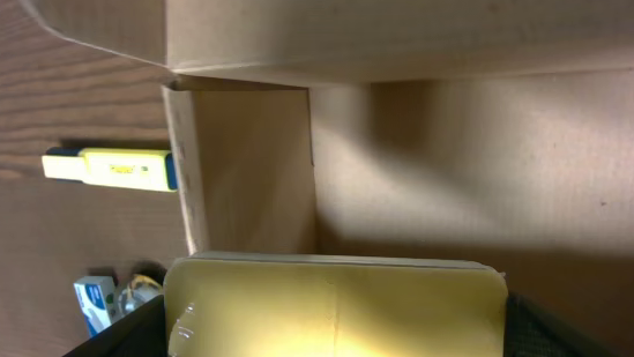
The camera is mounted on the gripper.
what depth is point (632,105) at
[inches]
That's 6.0 inches.
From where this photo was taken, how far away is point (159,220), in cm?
Roughly 26.0 centimeters from the viewpoint.
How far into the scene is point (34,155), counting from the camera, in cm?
Depth: 29.2 centimeters.
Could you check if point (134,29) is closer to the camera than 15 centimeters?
Yes
